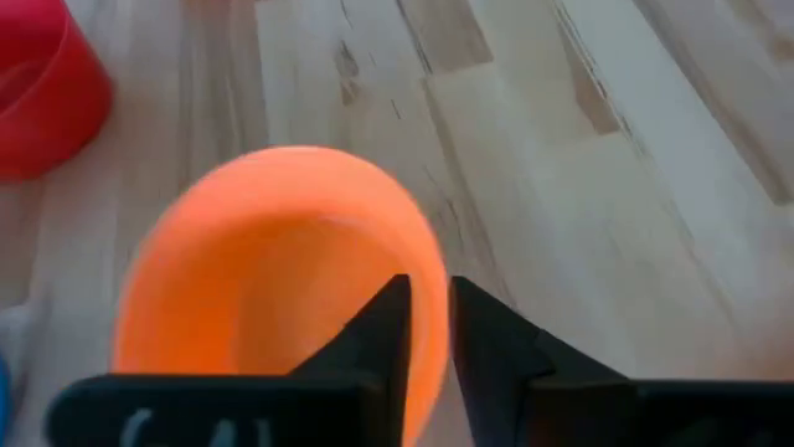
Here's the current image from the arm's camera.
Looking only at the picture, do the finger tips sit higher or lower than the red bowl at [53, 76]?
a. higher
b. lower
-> b
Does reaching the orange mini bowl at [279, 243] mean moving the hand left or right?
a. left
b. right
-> a
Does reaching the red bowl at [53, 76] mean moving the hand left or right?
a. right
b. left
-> b
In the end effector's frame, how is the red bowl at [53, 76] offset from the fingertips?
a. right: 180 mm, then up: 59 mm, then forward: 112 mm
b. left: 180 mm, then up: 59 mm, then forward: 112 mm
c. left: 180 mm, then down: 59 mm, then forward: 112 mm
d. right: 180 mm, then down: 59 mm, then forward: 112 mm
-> b
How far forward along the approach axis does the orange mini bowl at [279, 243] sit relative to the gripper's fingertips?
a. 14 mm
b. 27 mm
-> b
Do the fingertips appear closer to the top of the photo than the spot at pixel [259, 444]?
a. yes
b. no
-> a
